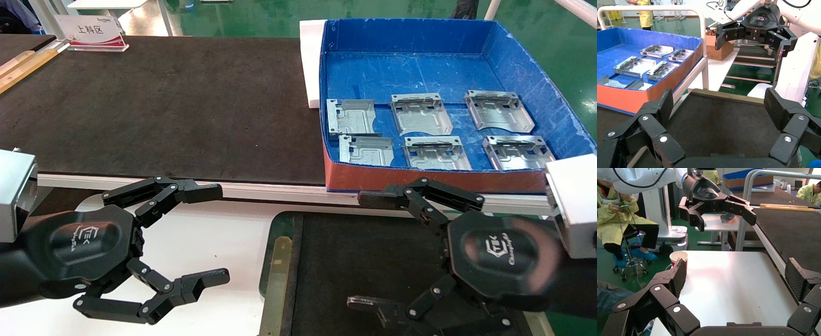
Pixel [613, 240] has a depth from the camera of 156 cm.
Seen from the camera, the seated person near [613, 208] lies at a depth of 154 cm.
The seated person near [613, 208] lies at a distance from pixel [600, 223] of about 24 cm.
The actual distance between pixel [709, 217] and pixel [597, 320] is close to 146 cm.
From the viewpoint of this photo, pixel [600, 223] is 165 cm away.
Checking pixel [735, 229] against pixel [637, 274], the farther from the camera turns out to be pixel [637, 274].
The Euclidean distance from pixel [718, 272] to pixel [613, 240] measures 122 cm.
